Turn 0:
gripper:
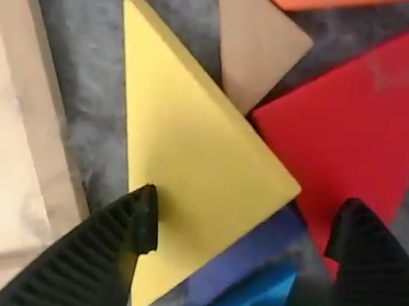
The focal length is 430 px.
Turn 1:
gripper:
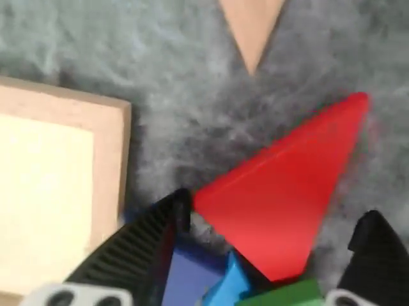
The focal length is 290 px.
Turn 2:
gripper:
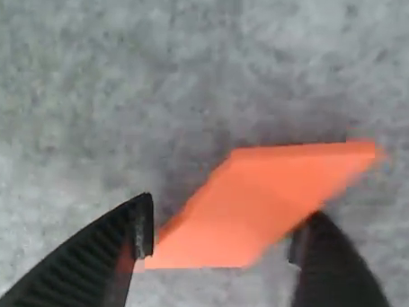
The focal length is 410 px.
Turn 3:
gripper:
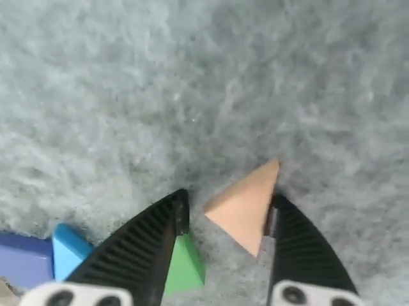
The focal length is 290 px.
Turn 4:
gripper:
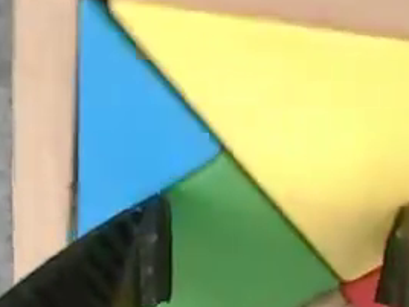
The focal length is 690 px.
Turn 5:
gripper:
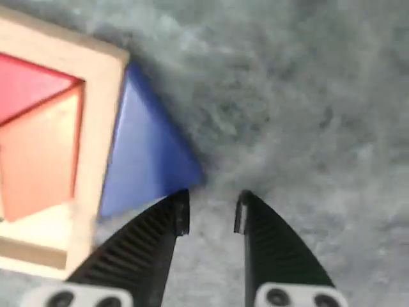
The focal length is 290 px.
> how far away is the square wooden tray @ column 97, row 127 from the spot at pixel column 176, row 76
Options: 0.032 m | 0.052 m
0.032 m
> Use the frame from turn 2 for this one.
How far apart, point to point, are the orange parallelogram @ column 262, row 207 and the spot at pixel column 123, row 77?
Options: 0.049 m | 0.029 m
0.049 m
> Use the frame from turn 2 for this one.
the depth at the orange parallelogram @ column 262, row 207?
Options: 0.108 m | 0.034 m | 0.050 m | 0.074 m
0.108 m
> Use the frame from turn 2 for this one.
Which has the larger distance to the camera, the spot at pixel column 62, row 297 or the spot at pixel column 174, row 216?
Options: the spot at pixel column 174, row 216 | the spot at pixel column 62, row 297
the spot at pixel column 174, row 216
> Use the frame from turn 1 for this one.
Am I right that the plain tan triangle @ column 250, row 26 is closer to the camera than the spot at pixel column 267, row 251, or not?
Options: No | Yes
Yes
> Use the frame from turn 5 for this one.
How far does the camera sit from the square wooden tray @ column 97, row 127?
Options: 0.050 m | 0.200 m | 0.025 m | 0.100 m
0.100 m
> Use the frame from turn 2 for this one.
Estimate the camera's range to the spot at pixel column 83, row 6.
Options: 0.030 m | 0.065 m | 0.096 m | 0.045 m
0.096 m
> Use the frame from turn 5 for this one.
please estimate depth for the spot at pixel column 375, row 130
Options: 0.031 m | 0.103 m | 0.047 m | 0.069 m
0.103 m
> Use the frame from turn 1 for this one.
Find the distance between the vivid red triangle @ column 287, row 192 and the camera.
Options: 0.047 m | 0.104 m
0.104 m
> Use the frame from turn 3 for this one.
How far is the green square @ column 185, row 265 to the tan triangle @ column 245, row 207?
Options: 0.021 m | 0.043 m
0.043 m
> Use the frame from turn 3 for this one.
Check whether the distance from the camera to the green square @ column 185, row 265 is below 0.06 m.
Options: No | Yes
No
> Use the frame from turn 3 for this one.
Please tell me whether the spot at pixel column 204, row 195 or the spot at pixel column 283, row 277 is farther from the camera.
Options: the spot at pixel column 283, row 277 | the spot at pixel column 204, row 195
the spot at pixel column 204, row 195
